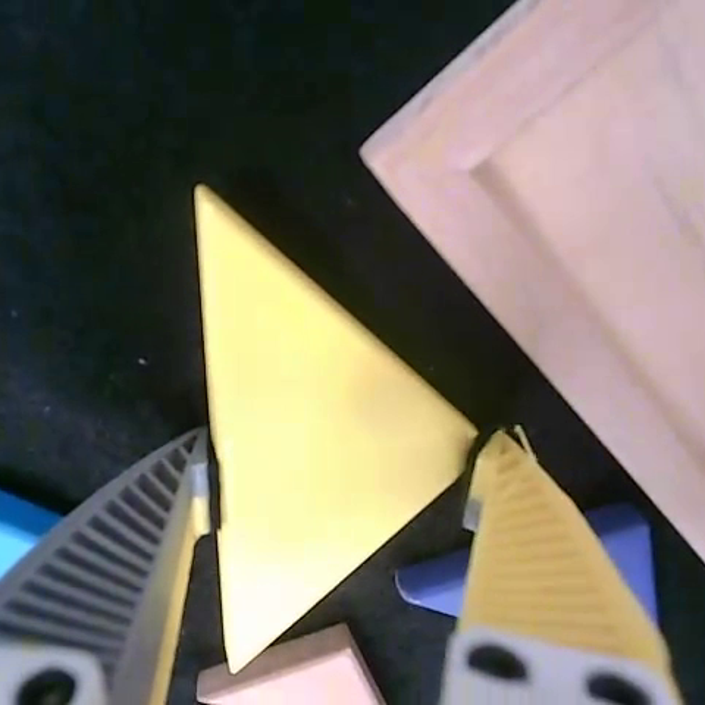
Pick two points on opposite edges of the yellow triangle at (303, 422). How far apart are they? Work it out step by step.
Actual size ≈ 4.2 cm
Endpoints: (211, 429), (459, 412)
Apparent size = √((459 − 211)² + (429 − 412)²) = 249 px
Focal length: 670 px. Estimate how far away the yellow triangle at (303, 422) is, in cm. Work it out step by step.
Depth = focal length × actual size ÷ apparent size = 670 × 4.2 ÷ 249 = 11.3 cm
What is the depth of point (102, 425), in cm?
11.3
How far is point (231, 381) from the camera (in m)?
0.106
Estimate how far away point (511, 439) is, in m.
0.115
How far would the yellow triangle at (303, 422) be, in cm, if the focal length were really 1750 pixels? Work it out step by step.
Depth = focal length × actual size ÷ apparent size = 1750 × 4.2 ÷ 249 = 29.5 cm
